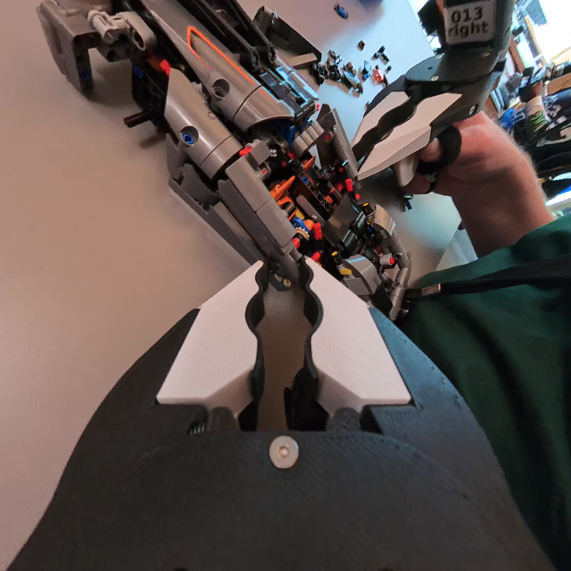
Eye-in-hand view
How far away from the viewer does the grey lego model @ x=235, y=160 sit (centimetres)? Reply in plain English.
The distance from the camera to the grey lego model @ x=235, y=160 is 12.6 cm.
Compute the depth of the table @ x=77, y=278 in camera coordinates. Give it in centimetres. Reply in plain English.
The range from the camera to the table @ x=77, y=278 is 11.6 cm.
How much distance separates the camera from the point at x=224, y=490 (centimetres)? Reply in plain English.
The distance from the camera to the point at x=224, y=490 is 4.4 cm.
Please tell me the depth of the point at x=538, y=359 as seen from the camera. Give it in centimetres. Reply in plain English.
The estimated depth of the point at x=538, y=359 from the camera is 13.9 cm.
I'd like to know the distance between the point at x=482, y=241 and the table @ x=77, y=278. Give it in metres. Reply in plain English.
Going straight from the point at x=482, y=241 to the table @ x=77, y=278 covers 0.419 m.
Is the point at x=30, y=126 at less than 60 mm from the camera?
No
